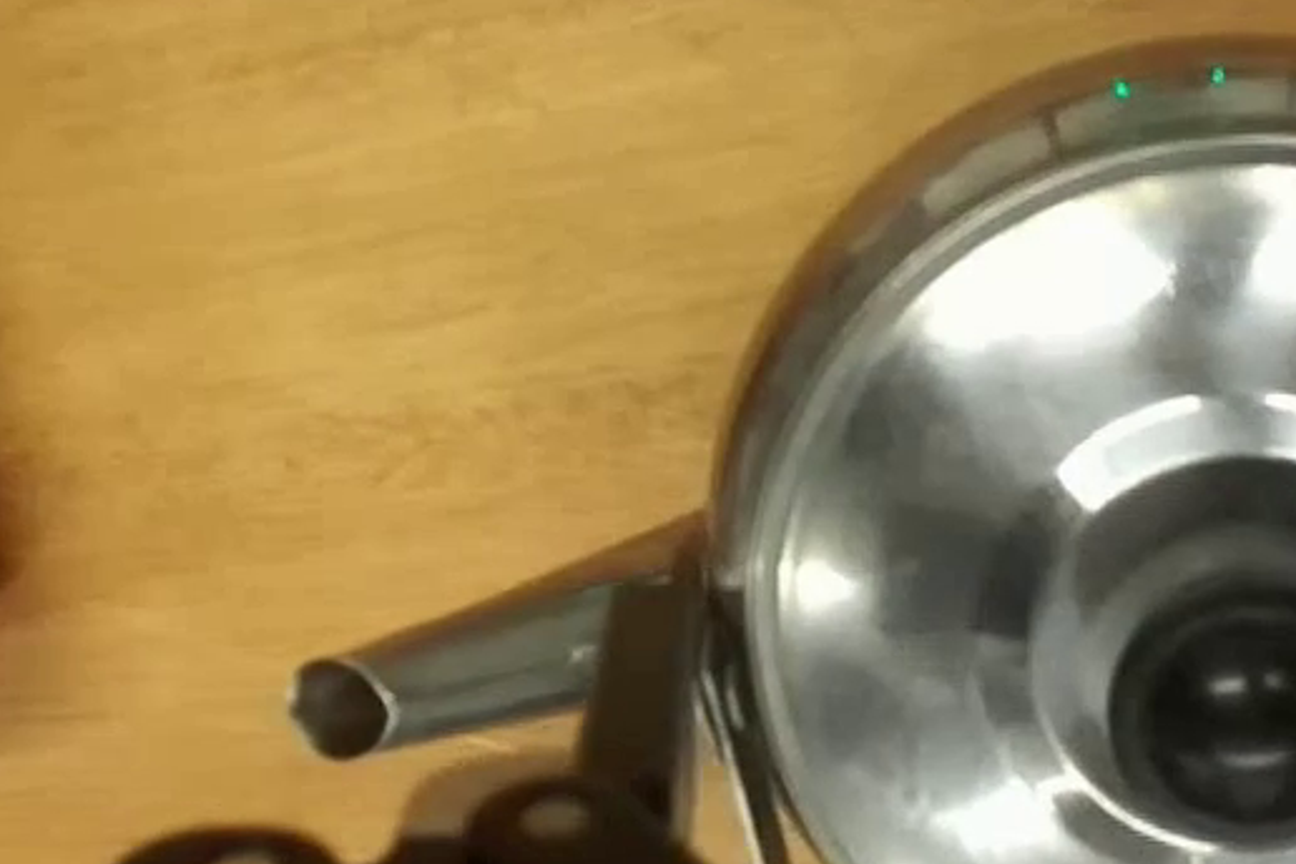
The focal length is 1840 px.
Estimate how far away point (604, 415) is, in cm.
26.6
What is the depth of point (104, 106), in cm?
26.8
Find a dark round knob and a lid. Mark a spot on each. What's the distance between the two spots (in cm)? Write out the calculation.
Dark round knob: pixel (1247, 699), depth ~ 15.6 cm
Lid: pixel (1247, 398), depth ~ 16.3 cm
Gap across the image ~ 2.6 cm
Depth gap = 16.3 - 15.6 = 0.7 cm
Distance = sqrt(gap across the image**2 + depth gap**2) = sqrt(2.6**2 + 0.7**2) = 2.7 cm
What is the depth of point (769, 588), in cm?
17.6
